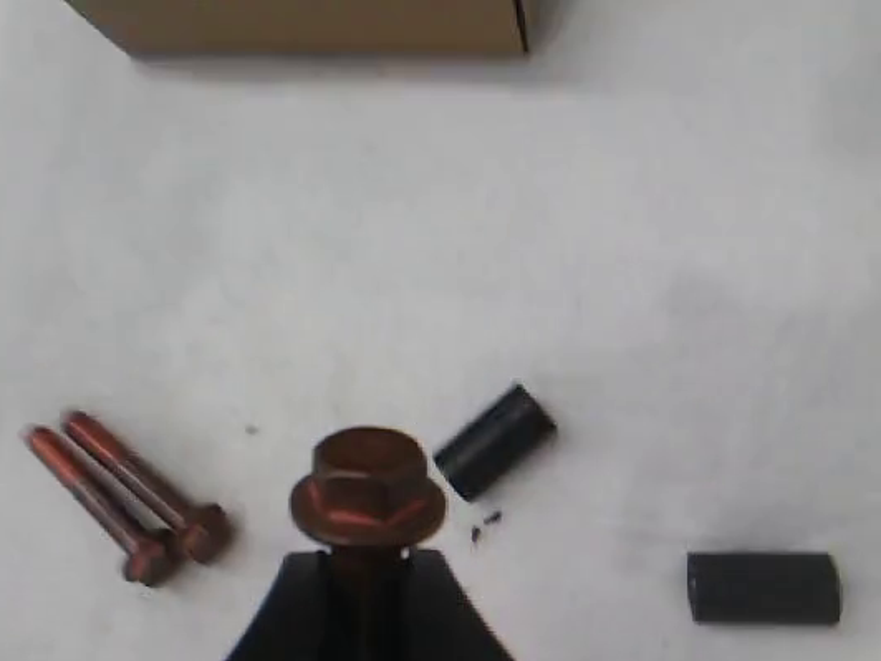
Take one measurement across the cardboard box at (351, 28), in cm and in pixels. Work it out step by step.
Physical span ≈ 15.0 cm
Endpoints: (98, 28), (527, 28)
Apparent span = 527 - 98 = 429 px
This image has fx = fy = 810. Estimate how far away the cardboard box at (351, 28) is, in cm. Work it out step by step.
Distance = focal length × physical span / apparent span = 810 × 15.0 / 429 = 28.3 cm
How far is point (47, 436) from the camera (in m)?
0.279
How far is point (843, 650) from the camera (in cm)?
21.3
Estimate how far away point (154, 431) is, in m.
0.280
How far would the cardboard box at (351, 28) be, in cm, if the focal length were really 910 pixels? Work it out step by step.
Distance = focal length × physical span / apparent span = 910 × 15.0 / 429 = 31.8 cm
